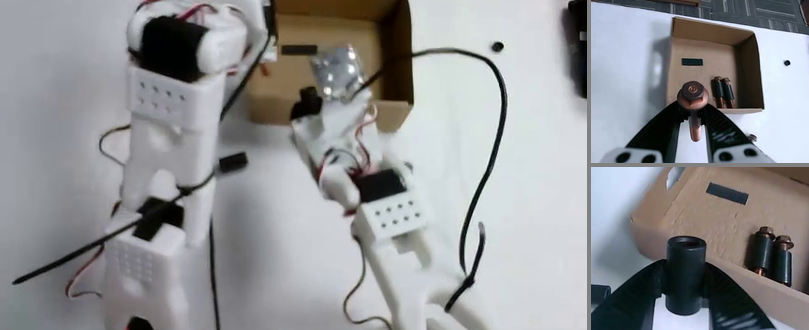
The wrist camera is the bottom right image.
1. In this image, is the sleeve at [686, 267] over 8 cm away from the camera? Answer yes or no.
Yes
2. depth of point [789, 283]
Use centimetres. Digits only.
22.7
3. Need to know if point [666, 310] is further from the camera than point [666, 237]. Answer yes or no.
Yes
